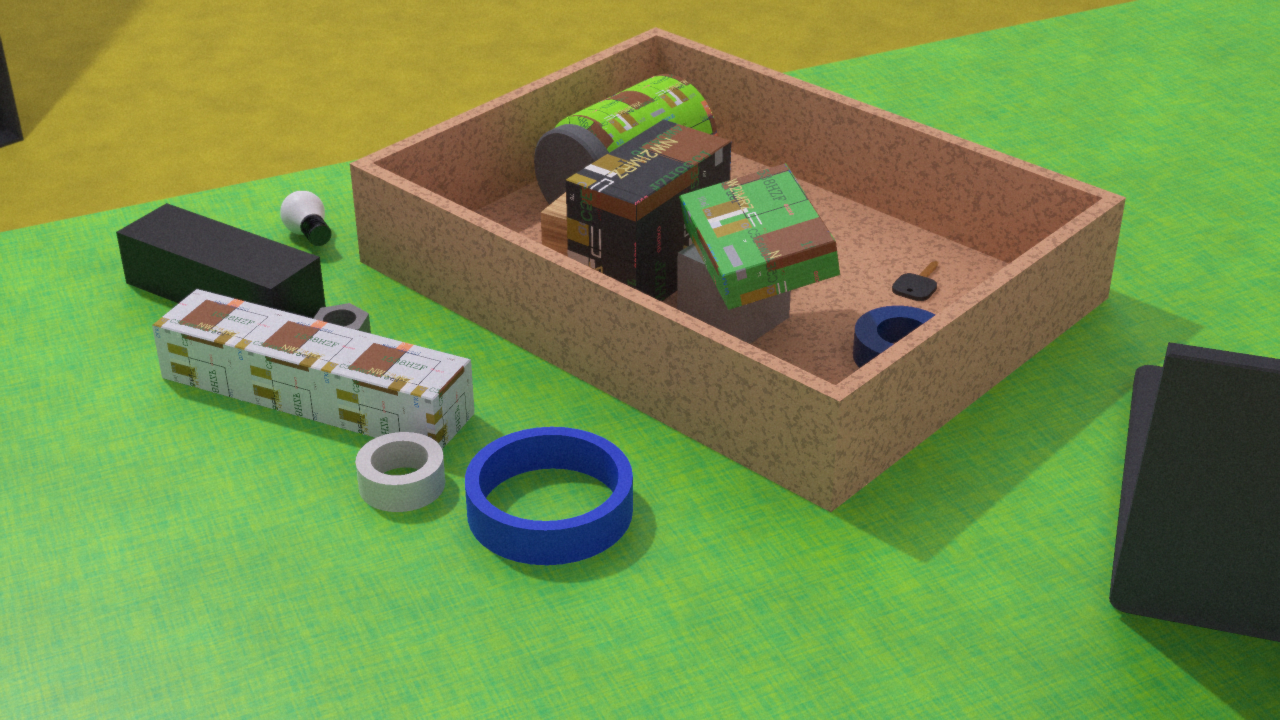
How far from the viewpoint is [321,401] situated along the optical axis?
39.87 inches

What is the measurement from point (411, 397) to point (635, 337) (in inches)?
5.27

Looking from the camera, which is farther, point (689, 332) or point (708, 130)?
point (708, 130)

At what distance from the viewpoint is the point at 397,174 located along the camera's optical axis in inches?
45.55

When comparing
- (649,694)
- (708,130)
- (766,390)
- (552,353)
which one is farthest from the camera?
(708,130)

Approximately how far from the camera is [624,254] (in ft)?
3.56

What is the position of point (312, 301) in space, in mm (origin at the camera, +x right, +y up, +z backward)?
(-210, 38, -1113)

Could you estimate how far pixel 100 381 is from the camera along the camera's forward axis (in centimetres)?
105.9

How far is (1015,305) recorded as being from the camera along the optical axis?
3.384 ft

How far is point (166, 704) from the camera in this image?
32.81 inches

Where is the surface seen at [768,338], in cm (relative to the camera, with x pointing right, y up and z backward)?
(8.1, 1.4, -109.2)

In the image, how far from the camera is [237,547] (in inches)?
36.60

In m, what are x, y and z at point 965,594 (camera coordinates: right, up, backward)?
(0.169, -0.122, -0.897)

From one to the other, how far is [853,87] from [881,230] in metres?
0.24

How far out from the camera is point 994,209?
3.794ft

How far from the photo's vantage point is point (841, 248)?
3.886 feet

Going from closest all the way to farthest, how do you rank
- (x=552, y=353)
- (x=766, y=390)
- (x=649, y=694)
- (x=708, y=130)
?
(x=649, y=694), (x=766, y=390), (x=552, y=353), (x=708, y=130)

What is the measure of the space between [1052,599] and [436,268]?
1.473ft

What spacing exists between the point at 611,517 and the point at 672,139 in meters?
0.31

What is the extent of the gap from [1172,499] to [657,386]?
1.050 feet

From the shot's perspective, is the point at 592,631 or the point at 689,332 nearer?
the point at 592,631

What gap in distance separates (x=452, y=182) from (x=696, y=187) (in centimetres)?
18.8

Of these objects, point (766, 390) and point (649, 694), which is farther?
point (766, 390)
